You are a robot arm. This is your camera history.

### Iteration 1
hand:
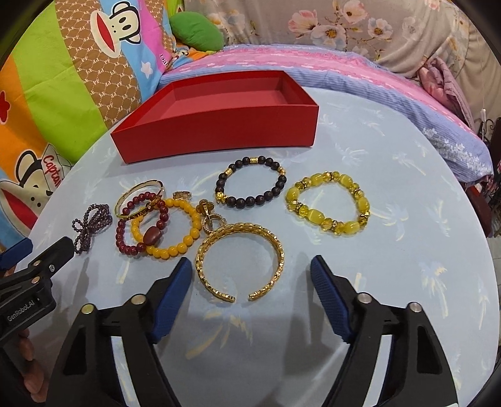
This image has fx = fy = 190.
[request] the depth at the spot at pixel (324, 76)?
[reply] 384 mm.
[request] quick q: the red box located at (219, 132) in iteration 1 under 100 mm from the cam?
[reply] No.

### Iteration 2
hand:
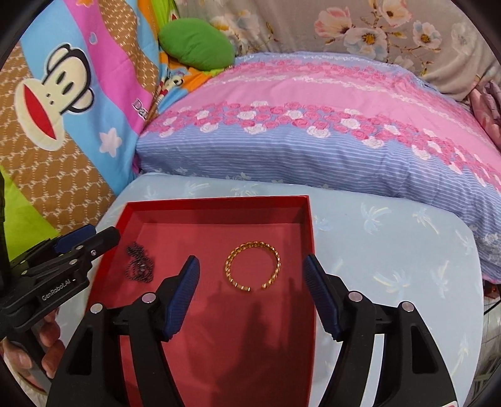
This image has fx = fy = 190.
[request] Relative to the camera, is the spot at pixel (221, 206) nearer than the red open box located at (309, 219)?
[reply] No.
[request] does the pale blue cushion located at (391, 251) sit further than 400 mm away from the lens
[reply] No.
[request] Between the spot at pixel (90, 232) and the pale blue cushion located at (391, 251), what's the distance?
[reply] 350 mm.
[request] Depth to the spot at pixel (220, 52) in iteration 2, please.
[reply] 582 mm.
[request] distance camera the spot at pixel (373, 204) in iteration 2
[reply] 223 mm.

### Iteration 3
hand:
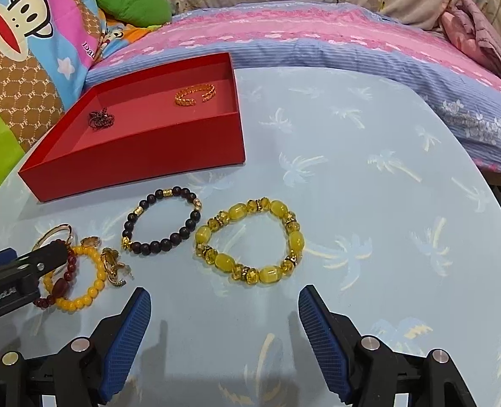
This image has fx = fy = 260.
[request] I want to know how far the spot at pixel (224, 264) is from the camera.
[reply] 163 mm.
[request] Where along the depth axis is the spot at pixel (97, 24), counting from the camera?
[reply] 553 mm.
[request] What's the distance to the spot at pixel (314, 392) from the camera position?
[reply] 109 mm.
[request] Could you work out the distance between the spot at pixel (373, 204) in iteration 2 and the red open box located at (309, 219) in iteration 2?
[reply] 120 mm.
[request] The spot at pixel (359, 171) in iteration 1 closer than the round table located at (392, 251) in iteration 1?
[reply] No.
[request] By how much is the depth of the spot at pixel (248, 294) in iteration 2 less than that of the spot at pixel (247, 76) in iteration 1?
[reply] 142 mm.
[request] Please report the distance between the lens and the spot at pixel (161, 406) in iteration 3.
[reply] 106 mm.
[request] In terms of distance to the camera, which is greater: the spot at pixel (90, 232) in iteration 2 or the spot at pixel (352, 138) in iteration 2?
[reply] The spot at pixel (352, 138) in iteration 2.
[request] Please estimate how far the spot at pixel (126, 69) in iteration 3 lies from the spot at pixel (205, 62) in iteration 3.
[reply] 244 mm.
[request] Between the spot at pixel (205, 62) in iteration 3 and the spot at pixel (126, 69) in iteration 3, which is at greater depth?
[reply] The spot at pixel (126, 69) in iteration 3.
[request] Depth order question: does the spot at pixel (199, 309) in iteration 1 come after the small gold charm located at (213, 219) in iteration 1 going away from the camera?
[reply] No.
